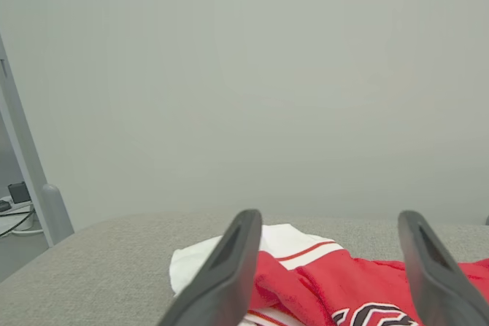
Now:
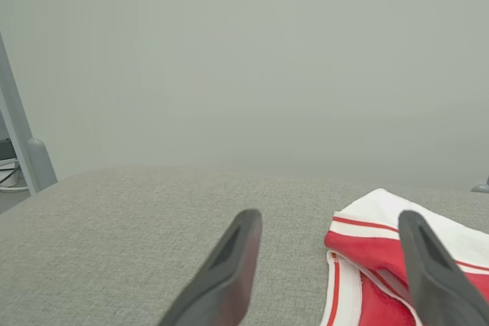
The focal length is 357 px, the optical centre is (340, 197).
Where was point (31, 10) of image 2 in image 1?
[45, 62]
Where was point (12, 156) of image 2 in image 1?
[27, 199]
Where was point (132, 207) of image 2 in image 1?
[146, 262]
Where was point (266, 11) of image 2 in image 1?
[272, 53]
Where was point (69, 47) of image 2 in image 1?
[82, 96]
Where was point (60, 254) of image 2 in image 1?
[75, 319]
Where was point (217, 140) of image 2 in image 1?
[228, 179]
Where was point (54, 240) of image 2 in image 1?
[69, 303]
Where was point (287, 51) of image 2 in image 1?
[294, 90]
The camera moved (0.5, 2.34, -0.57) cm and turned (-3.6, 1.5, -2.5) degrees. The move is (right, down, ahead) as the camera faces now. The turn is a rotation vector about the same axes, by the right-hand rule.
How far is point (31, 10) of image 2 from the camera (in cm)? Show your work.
Match in image 1: (45, 62)
Lens distortion: too large to triangulate
Depth by eye: about 62.3 cm
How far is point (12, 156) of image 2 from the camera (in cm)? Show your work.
Match in image 1: (27, 199)
Lens distortion: too large to triangulate
Depth by eye: about 110.0 cm
